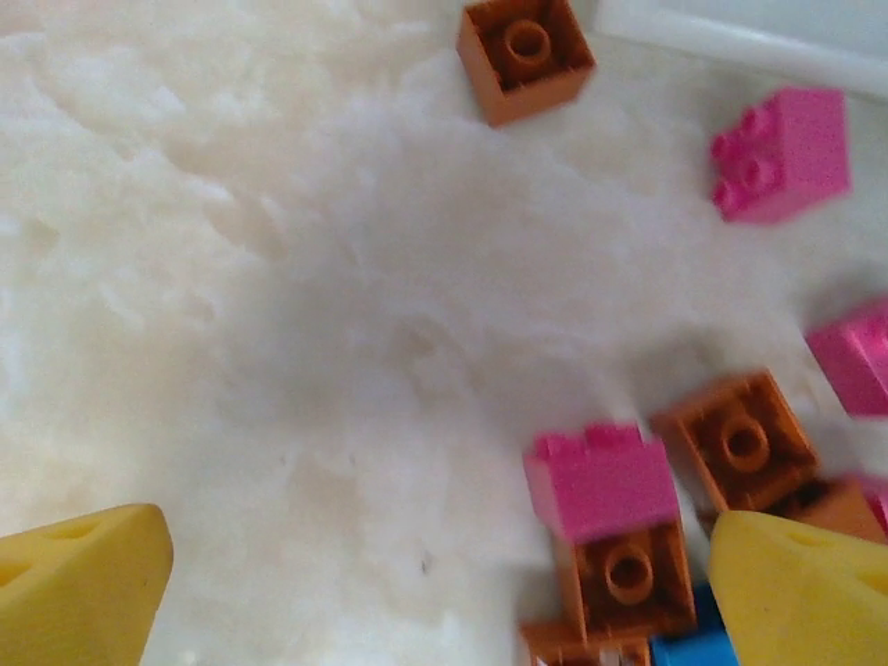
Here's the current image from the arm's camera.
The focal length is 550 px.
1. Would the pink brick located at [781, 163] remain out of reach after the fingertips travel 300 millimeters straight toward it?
no
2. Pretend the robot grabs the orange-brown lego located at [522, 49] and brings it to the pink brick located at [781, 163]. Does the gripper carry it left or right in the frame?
right
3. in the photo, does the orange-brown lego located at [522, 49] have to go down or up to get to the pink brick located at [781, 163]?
down
